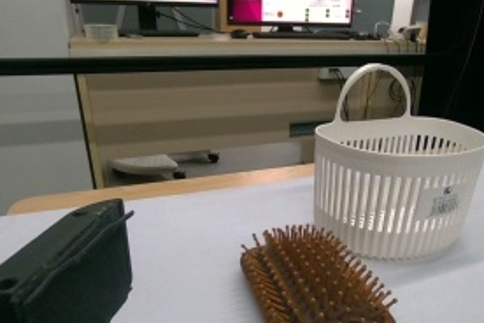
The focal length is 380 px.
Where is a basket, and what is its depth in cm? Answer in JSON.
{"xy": [398, 165], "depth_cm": 29.6}
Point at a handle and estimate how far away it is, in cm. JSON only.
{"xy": [374, 67], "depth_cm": 37.3}
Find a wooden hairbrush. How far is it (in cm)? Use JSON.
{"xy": [320, 294], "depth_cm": 25.2}
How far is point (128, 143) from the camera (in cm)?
143.3
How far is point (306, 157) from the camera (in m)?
2.348
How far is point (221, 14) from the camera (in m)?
1.721
